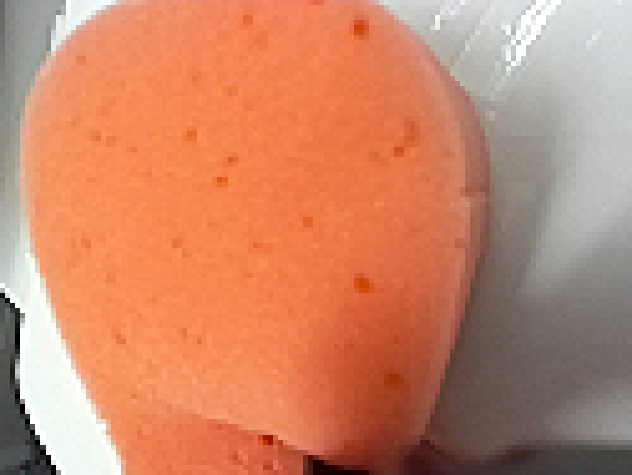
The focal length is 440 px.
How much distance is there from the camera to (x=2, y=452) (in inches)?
29.48

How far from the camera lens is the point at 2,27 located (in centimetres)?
25.8

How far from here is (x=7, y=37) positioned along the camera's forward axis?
25.8 cm

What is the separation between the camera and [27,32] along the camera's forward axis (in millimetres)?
256
